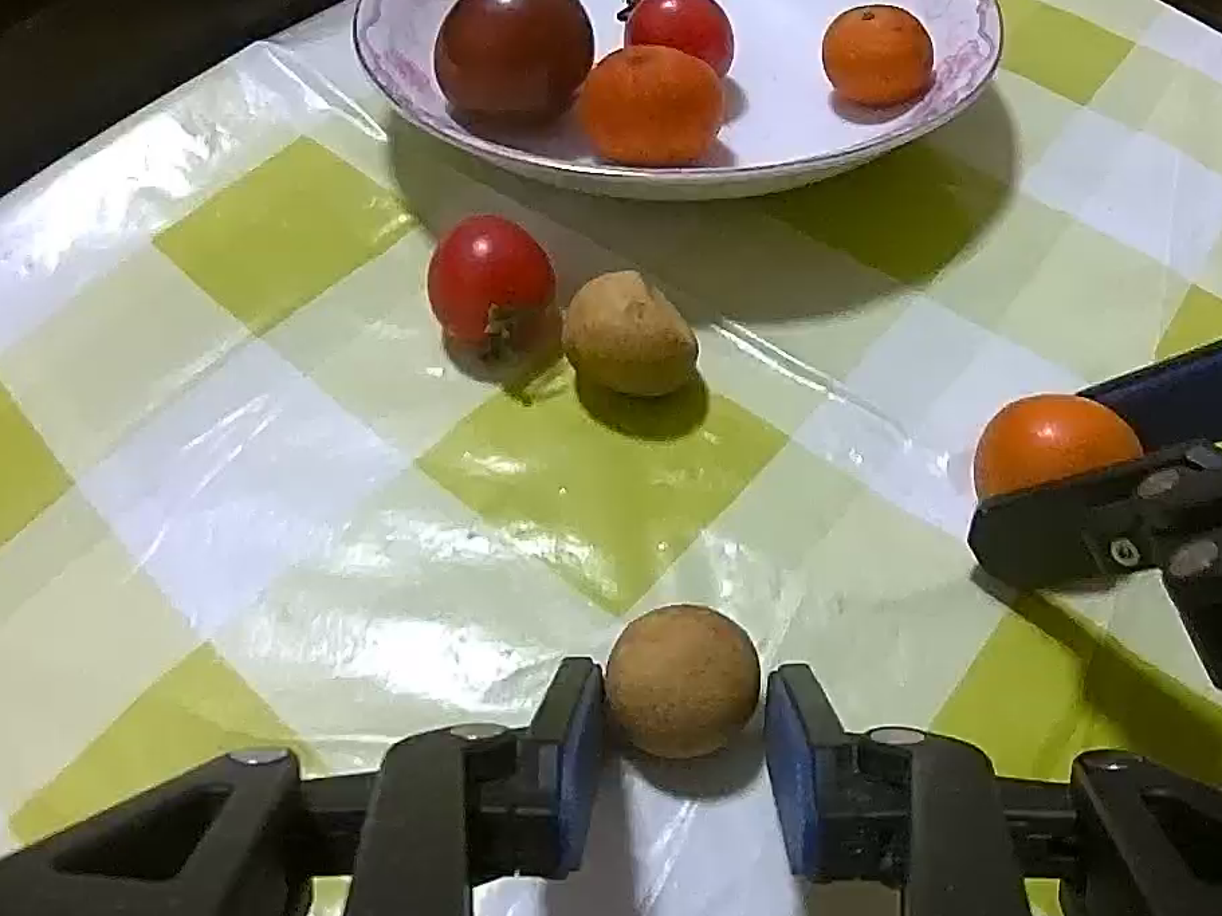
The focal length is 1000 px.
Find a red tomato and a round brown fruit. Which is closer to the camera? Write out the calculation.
Red tomato: at (678, 27), depth ≈ 25.3 cm
Round brown fruit: at (680, 680), depth ≈ 15.1 cm
Comparison: 15.1 < 25.3
Closer: round brown fruit
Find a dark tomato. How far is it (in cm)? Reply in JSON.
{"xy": [513, 43], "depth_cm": 23.6}
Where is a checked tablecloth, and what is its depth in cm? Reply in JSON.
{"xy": [248, 463], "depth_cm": 20.0}
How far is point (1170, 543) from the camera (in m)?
0.134
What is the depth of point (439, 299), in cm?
21.2
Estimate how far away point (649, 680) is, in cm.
15.2
